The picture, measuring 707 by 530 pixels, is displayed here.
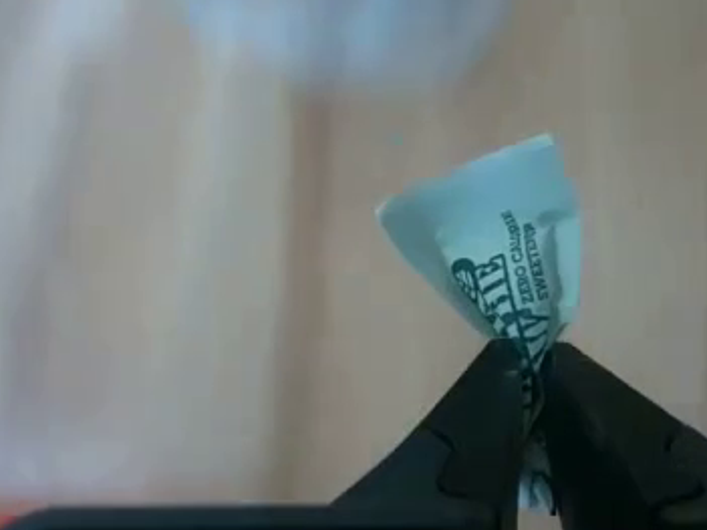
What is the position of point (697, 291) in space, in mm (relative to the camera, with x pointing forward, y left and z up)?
(140, -79, -6)

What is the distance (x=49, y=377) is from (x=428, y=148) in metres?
0.136

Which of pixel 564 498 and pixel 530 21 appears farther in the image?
pixel 530 21

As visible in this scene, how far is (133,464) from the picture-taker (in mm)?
194

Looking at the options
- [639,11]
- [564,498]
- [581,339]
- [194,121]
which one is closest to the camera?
[564,498]

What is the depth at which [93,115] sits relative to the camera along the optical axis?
0.846 ft

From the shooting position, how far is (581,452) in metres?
0.074

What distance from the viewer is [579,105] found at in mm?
170

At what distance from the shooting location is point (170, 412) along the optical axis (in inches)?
7.68

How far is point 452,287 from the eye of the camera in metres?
0.110

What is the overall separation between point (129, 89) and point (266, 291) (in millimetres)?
109

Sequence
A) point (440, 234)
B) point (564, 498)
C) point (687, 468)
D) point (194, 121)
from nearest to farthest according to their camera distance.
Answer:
point (687, 468)
point (564, 498)
point (440, 234)
point (194, 121)

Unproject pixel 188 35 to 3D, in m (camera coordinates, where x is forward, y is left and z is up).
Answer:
(0.252, 0.059, 0.084)

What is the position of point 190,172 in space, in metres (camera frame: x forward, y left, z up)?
(0.225, 0.052, 0.030)

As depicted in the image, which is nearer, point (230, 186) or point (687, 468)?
point (687, 468)

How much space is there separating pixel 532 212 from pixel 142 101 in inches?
7.23

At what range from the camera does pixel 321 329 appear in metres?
0.182

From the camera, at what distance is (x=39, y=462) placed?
0.209 m

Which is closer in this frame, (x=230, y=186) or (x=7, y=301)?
(x=230, y=186)

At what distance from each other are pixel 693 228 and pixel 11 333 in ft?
0.697

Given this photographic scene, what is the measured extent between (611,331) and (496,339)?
2.22 inches

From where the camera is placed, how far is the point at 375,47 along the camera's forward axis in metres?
0.210

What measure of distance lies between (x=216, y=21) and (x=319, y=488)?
17.1 centimetres
